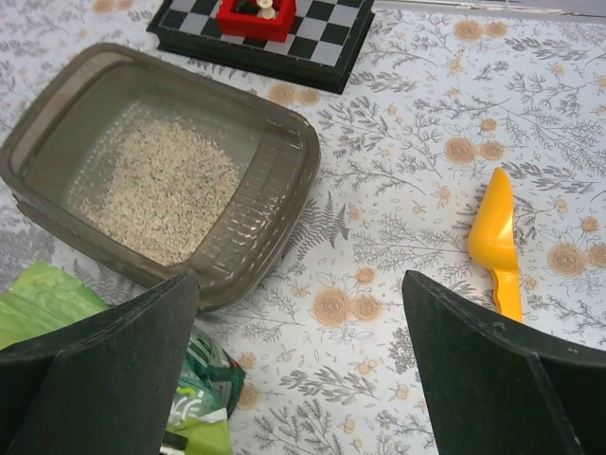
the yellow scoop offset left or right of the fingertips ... Right: 20.2 cm
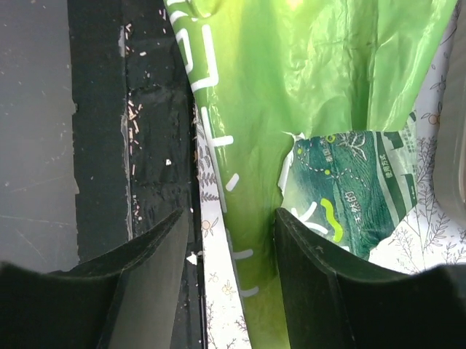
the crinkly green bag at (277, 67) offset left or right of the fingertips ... Right: 2.0 cm
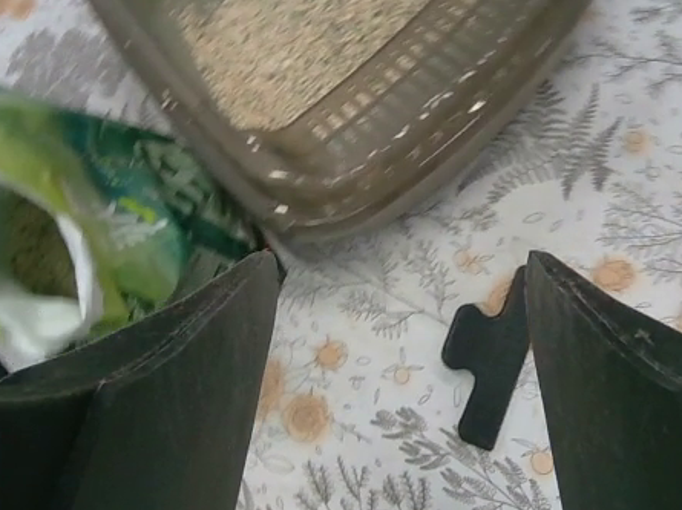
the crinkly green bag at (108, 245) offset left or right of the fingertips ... Left: 14.6 cm
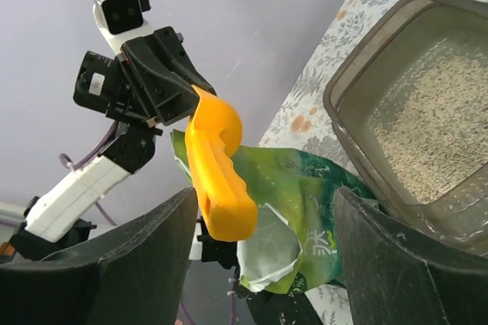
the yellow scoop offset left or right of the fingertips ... Left: 3.8 cm
